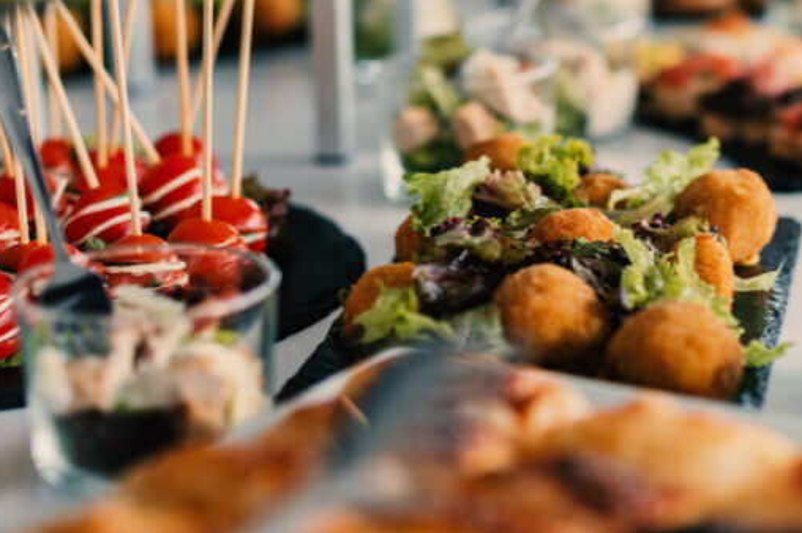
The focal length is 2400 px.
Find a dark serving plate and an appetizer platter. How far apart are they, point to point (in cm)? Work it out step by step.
Dark serving plate: at (745, 311), depth ≈ 87.1 cm
Appetizer platter: at (584, 272), depth ≈ 81.6 cm
Gap across the image ≈ 6.1 cm
Depth gap = 87.1 - 81.6 = 5.5 cm
Straight-line distance = √(gap across the image² + depth gap²) = √(6.1² + 5.5²) = 8.2 cm
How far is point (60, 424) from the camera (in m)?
0.710
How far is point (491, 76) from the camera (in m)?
1.066
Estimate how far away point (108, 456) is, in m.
0.708
